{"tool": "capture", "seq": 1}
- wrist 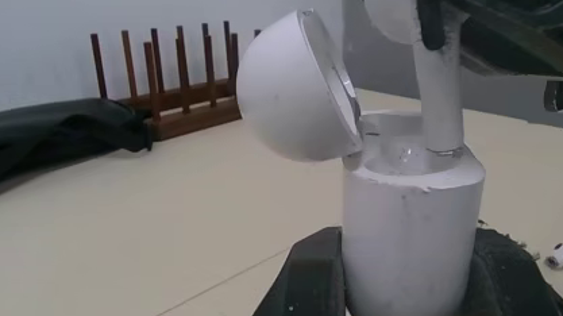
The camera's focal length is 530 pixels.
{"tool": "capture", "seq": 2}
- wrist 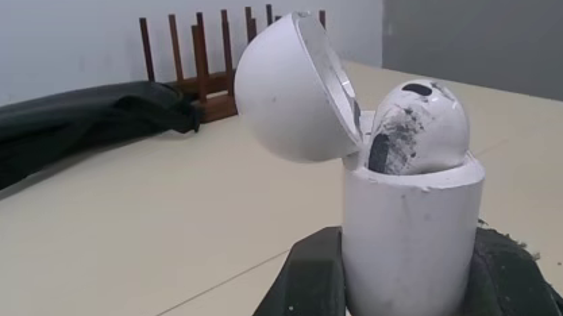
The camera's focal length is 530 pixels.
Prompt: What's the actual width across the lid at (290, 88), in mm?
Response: I'd estimate 16 mm.

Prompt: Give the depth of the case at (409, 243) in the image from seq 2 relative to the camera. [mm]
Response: Depth: 73 mm.

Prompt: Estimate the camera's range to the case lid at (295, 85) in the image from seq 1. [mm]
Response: Around 69 mm.

